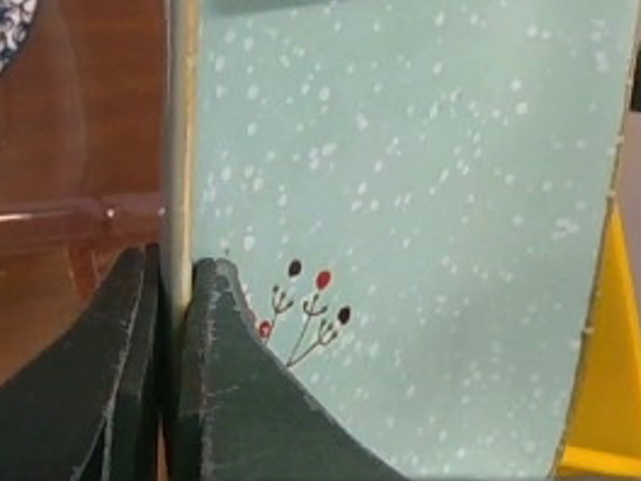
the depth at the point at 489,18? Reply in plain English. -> Roughly 19.6 centimetres from the viewpoint.
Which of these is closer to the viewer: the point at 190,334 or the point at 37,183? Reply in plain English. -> That would be the point at 190,334.
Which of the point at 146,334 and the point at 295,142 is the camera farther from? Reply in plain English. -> The more distant is the point at 295,142.
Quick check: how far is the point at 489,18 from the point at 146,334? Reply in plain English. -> 11.7 centimetres
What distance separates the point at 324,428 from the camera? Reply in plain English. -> Somewhere near 8.5 centimetres.
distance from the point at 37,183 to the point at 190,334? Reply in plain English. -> They're about 36.3 centimetres apart.
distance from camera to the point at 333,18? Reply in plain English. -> Roughly 16.1 centimetres.
